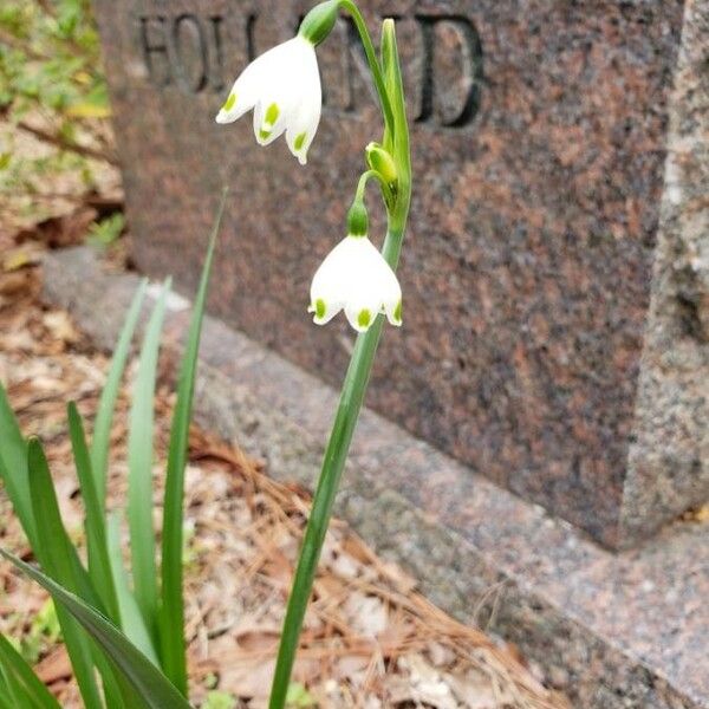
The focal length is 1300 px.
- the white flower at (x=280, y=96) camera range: 242 millimeters
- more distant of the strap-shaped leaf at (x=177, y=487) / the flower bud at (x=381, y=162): The strap-shaped leaf
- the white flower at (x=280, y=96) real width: 20 millimeters
